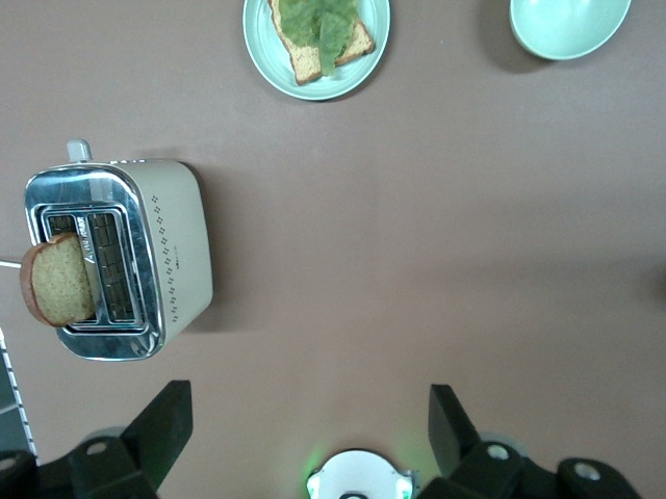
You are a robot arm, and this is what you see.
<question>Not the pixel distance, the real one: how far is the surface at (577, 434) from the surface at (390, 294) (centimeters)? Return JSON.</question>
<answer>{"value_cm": 39.6}</answer>
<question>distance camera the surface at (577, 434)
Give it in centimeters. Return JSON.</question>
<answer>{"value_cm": 67.0}</answer>
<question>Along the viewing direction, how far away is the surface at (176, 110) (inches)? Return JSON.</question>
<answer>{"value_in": 23.9}</answer>
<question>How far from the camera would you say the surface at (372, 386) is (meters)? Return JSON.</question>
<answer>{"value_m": 0.689}</answer>
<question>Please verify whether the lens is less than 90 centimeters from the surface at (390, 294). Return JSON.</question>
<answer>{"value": true}</answer>
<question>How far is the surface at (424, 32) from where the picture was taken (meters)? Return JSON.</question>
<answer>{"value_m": 0.546}</answer>
